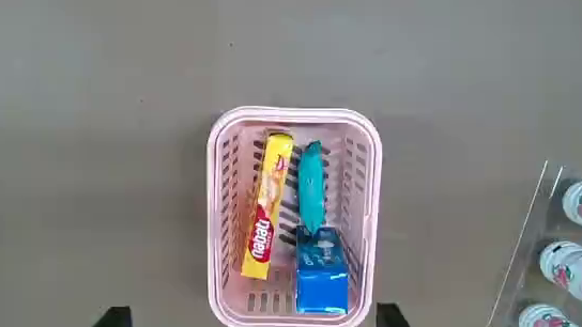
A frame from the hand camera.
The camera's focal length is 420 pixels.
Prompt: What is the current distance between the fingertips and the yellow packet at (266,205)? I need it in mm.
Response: 386 millimetres.

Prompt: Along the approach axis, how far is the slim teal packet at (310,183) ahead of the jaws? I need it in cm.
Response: 43.3 centimetres.

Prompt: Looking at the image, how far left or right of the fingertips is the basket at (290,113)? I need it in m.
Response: Right 0.018 metres.

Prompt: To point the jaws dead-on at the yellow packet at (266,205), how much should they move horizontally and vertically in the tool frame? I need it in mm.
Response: Left 11 millimetres, down 45 millimetres.

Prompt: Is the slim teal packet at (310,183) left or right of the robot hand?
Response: Right.

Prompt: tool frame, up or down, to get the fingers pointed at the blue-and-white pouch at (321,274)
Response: Down.

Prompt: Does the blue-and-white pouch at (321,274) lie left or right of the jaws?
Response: Right.

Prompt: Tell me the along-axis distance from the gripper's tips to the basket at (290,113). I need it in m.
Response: 0.319 metres.

